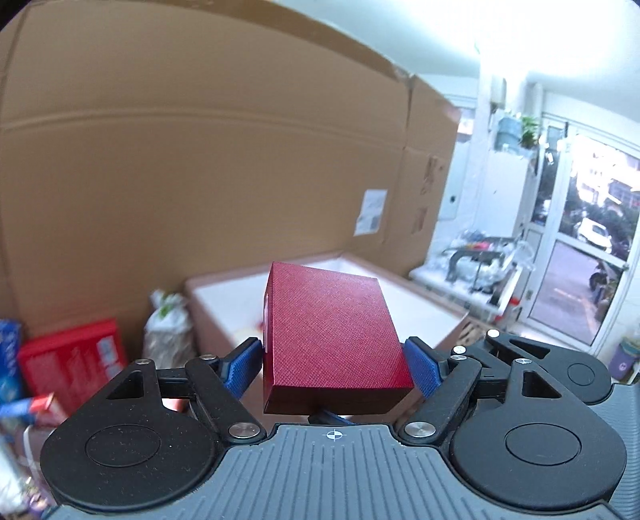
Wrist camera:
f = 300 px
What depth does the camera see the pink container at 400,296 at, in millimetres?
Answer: 486 millimetres
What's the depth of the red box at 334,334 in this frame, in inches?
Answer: 5.3 inches
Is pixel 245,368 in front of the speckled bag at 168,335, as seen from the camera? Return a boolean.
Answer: True
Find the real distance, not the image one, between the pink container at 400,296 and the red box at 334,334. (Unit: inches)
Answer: 14.5 inches
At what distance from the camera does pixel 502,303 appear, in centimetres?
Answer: 74.1 centimetres
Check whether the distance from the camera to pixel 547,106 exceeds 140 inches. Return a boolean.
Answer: False
